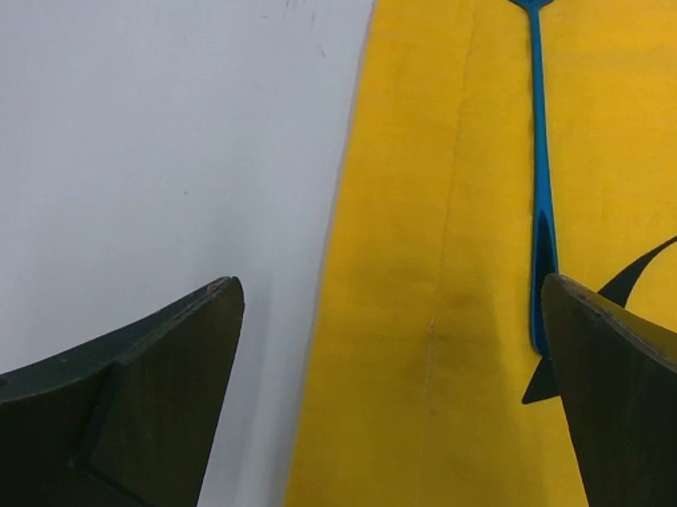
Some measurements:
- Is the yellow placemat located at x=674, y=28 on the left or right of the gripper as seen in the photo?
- right
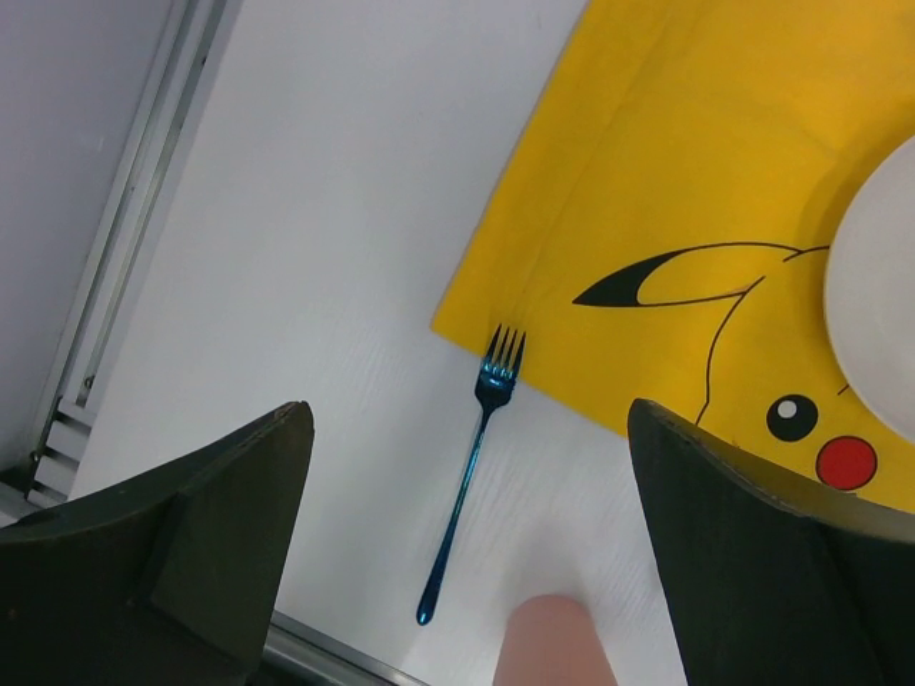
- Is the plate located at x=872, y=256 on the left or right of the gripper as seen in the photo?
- right
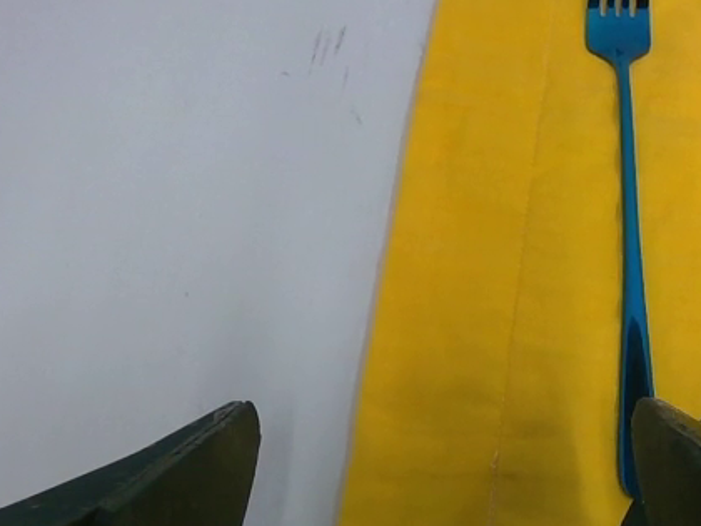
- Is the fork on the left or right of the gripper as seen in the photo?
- right
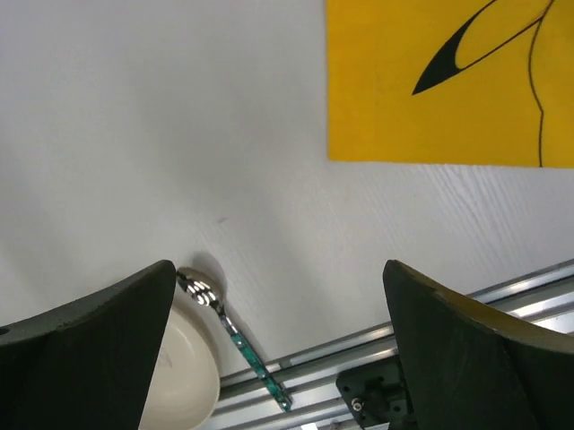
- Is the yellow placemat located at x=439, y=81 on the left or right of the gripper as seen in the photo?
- right
